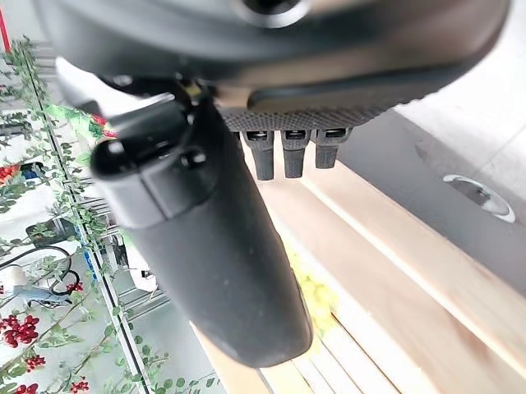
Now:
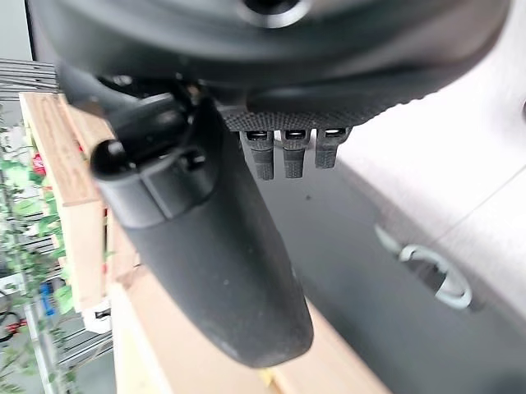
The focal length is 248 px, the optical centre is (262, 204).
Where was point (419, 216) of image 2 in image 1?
[462, 146]
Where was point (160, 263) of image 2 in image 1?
on the gripper
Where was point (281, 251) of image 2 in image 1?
on the gripper
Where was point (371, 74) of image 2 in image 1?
on the gripper
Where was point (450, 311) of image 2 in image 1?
[493, 222]
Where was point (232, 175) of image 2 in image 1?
on the gripper
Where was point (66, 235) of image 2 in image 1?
hidden
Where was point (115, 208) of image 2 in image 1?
on the gripper
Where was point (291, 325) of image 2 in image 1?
on the gripper
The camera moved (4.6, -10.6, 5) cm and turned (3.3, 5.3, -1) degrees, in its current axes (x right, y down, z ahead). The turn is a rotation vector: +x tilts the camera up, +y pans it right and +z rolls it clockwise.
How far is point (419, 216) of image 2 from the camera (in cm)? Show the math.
In image 1: (462, 146)
Lens distortion: small
Corrected for the turn = (462, 146) rotated by (-3.3, -5.3, 1) degrees = (426, 167)
Parallax in y = 167 - 216 = -49 px
Pixels from centre = 167 - 204 = -37 px
Depth = (focal length × move down - pixels from centre × move ahead) / parallax = (248 × (-10.6) - (-37) × 5) / (-49) = (-2628.8 - (-185)) / (-49) = -2443.8 / (-49) = 49.9 cm
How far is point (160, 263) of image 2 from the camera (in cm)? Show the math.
In image 1: it moves with the camera, so can't triangulate
Depth by eye ≈ 6.0 cm
